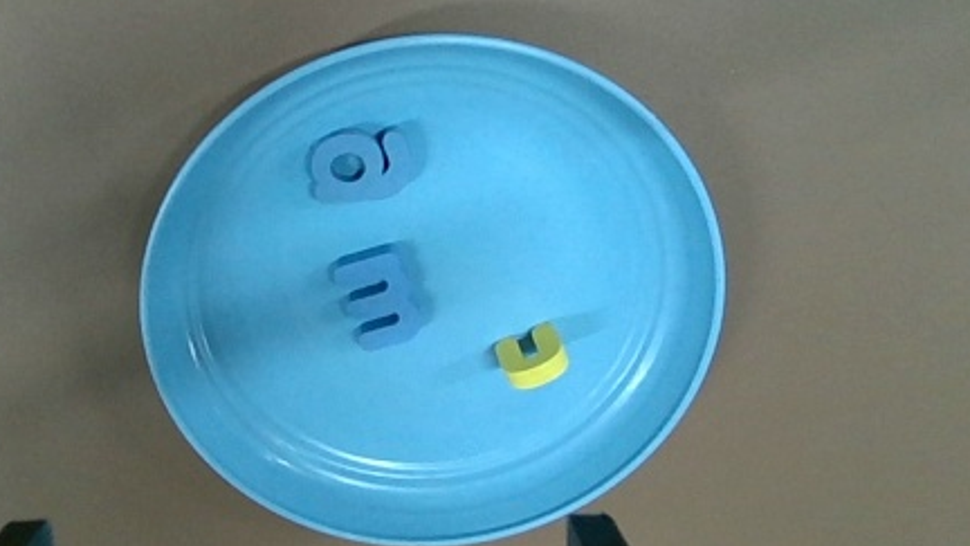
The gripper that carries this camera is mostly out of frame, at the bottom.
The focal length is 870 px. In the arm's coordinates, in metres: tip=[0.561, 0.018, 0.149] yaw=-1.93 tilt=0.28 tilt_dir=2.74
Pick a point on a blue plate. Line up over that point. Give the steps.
Blue plate: pixel (636, 255)
Going straight down, the gripper lands at: (339, 216)
Offset right in the picture ≈ 0.105 m
Offset up in the picture ≈ -0.016 m
Picture right, in the arm's axes = (cos(yaw), sin(yaw)) = (cos(-1.93), sin(-1.93)) = (-0.352, -0.936)
Picture up, in the arm's axes = (-sin(yaw), cos(yaw)) = (0.936, -0.352)
Move = offset right × picture right + offset up × picture up = 0.105 × (-0.352, -0.936) + (-0.016) × (0.936, -0.352) = (-0.052, -0.093) m
Goal = tip + move = (0.561, 0.018) + (-0.052, -0.093) = (0.509, -0.075) m
Distance to move = √((-0.052)² + (-0.093)²) = 0.107 m
Already lined up (within 0.02 m)? 0.107 ≥ 0.02, so no
